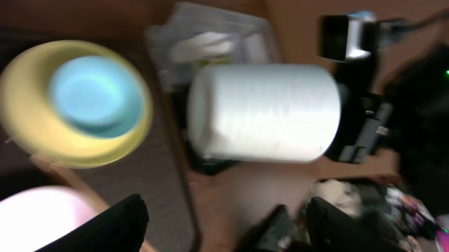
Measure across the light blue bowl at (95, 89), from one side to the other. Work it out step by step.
Real size ~ 11.7 cm
Edge pixels: (77, 127), (119, 63)
Size in the image = sqrt((119 - 77)**2 + (127 - 63)**2) = 77 px
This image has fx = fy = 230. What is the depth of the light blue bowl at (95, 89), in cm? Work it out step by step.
Distance = focal length * real size / size in the image = 230 * 11.7 / 77 = 34.9 cm
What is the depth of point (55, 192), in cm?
26.1
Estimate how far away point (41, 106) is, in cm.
30.0
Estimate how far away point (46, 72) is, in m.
0.308
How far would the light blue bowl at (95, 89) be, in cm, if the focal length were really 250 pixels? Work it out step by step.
Distance = focal length * real size / size in the image = 250 * 11.7 / 77 = 38.0 cm
